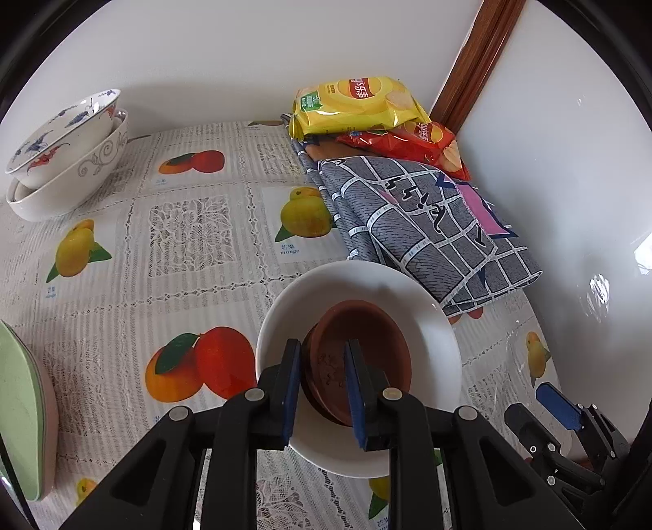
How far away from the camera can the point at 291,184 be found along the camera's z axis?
261 millimetres

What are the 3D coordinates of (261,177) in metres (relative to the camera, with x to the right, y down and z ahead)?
(-0.068, -0.121, 0.261)

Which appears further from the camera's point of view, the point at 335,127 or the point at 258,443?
the point at 335,127

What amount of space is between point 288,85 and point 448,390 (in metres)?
0.450

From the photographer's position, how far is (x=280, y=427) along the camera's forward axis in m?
0.067

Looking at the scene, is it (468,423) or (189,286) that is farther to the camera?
(189,286)

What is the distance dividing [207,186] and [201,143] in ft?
0.352

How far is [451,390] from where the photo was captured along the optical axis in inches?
5.05

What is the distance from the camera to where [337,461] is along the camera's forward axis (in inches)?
3.80

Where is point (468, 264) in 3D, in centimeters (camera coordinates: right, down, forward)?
(15.4, -2.0, 23.1)

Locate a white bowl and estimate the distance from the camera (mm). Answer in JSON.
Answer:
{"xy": [408, 294], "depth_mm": 157}

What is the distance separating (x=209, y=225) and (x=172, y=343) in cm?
11.2

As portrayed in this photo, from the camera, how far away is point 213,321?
0.556 ft

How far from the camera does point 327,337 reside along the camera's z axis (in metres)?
0.131

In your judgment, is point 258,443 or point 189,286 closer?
point 258,443

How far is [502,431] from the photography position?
0.171 m

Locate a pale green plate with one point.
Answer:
(20,412)

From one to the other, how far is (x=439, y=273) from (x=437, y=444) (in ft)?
0.412

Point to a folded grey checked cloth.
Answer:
[424,228]

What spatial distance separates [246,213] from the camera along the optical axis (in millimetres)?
224
